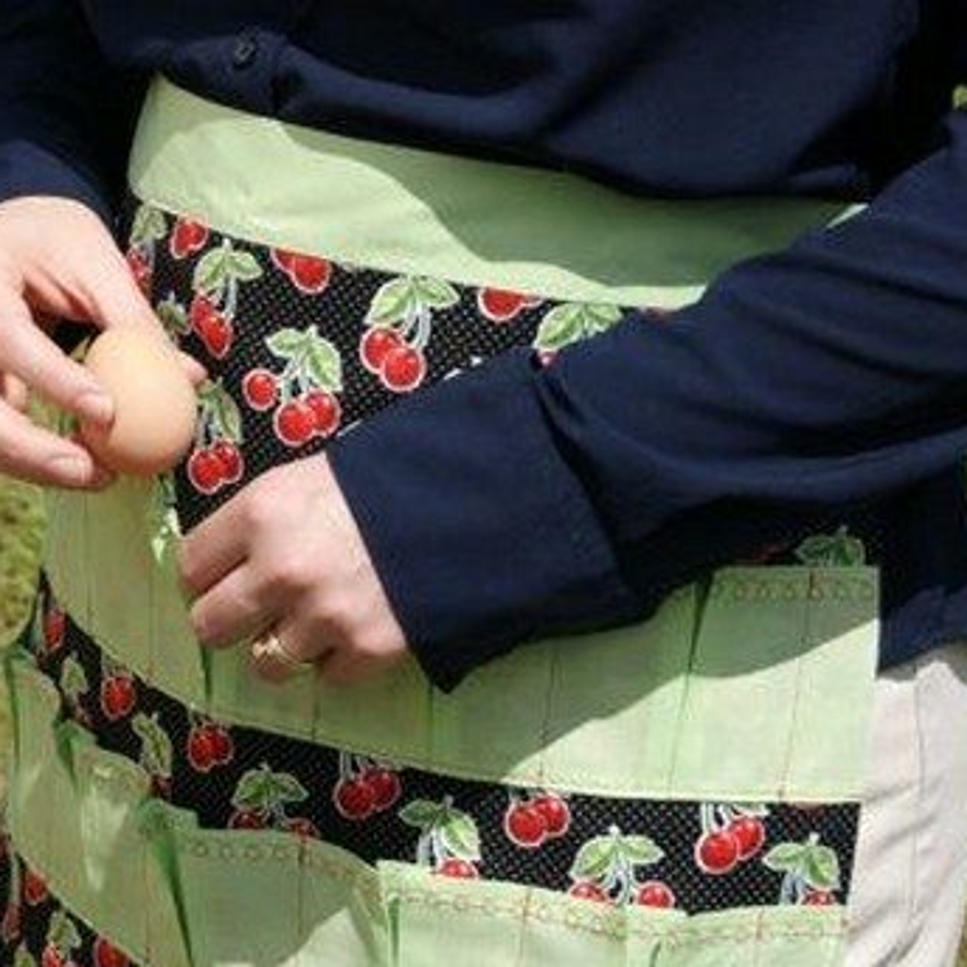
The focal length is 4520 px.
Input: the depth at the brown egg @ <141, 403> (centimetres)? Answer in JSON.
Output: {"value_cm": 172.2}
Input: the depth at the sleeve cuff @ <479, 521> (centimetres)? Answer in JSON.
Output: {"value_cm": 166.1}
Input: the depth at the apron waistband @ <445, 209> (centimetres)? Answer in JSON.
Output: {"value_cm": 170.5}
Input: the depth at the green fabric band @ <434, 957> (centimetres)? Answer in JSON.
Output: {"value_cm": 177.5}
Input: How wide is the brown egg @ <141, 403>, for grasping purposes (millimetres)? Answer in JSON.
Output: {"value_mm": 44}
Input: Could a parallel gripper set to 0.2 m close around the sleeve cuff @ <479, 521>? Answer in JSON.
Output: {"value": true}
